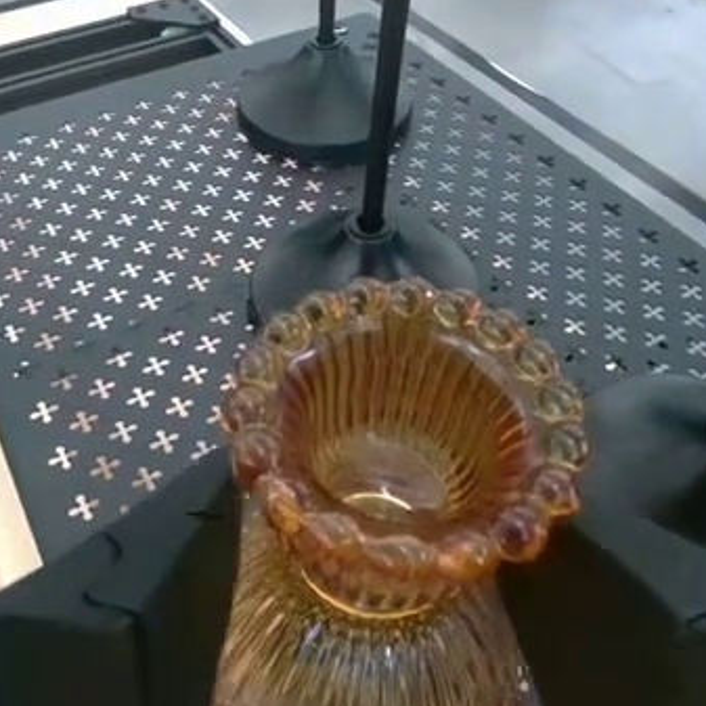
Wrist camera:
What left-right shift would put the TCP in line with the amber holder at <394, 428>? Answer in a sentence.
The TCP must translate sideways to align with the amber holder at <394, 428>, by 0.2 cm right.

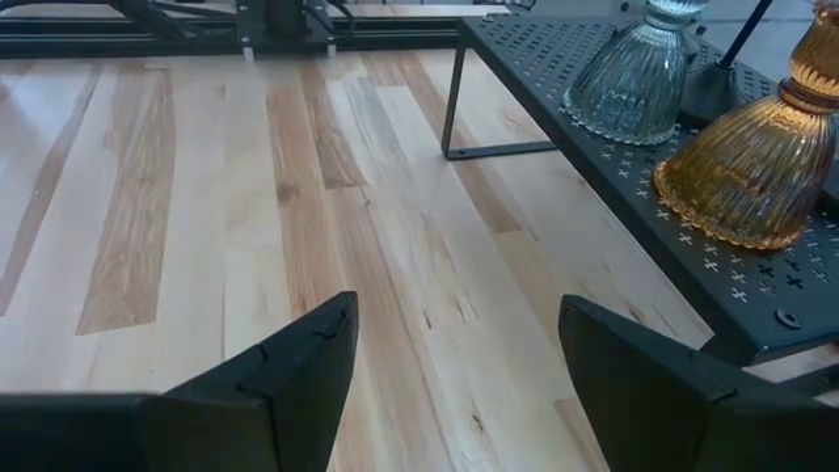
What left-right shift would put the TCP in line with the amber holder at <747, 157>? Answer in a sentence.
The TCP must translate sideways to align with the amber holder at <747, 157>, by 13.3 cm right.

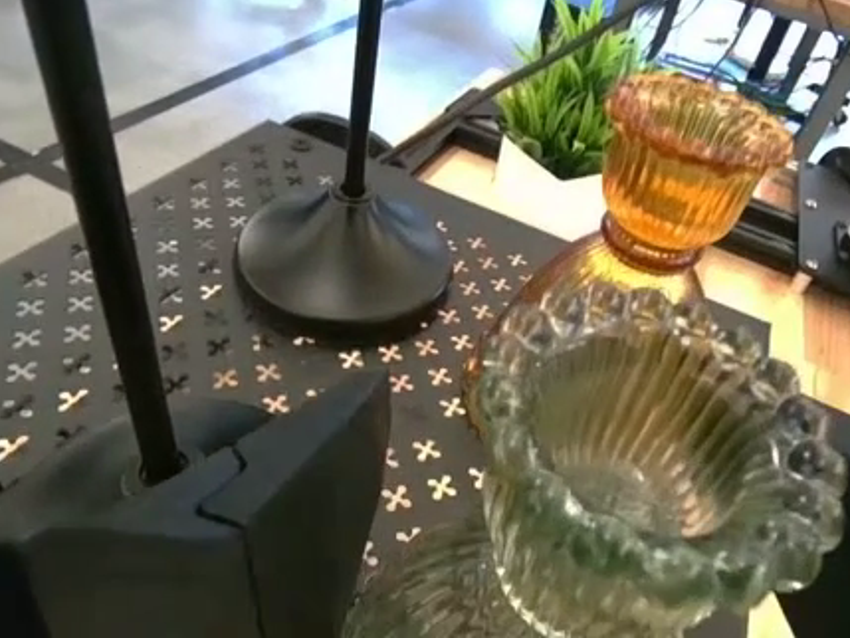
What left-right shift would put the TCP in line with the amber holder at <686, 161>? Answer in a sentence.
The TCP must translate sideways to align with the amber holder at <686, 161>, by 2.6 cm right.

